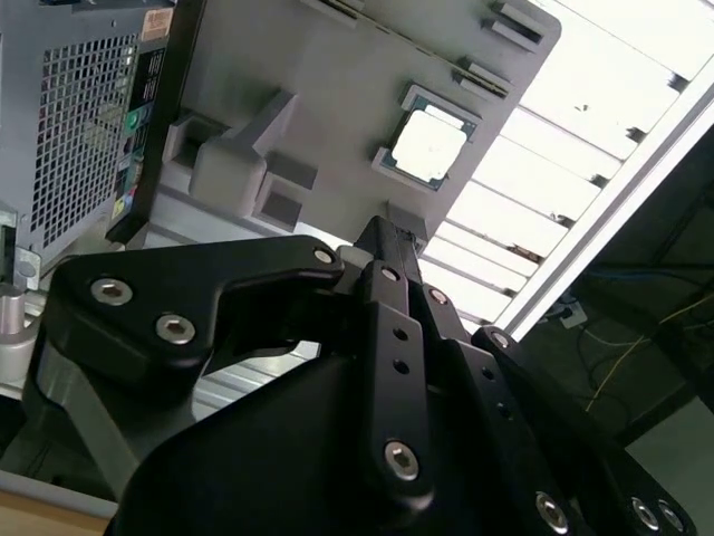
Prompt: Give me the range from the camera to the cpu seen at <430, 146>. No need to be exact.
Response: 31 cm

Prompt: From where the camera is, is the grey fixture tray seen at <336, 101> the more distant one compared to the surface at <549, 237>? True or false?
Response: false

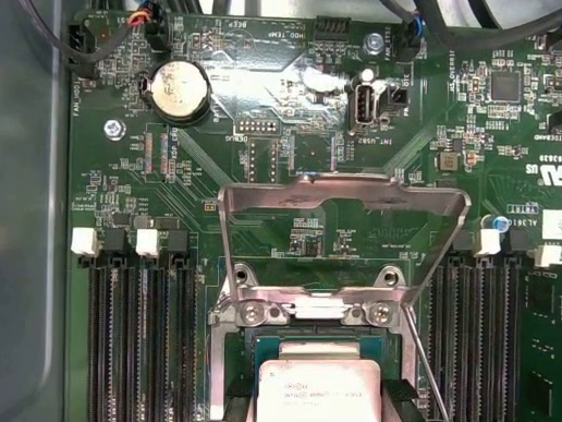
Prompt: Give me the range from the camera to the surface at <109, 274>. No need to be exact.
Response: 15 cm

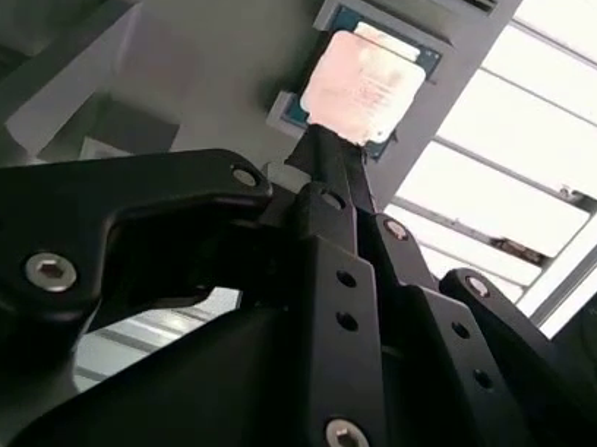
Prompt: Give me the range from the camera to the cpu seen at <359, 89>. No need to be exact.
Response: 24 cm

